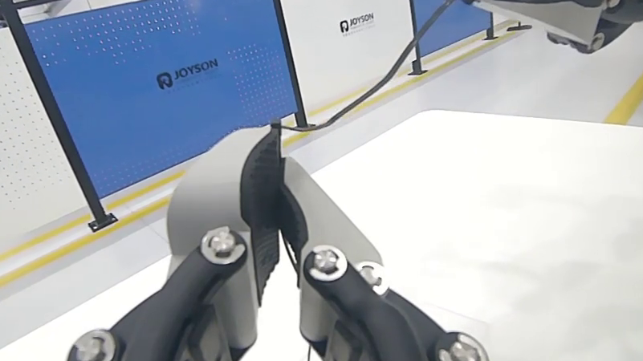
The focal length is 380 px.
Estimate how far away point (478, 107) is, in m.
2.360
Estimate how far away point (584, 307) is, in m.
0.275
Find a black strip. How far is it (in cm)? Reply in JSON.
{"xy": [8, 10], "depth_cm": 169.9}
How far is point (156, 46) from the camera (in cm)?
217.0
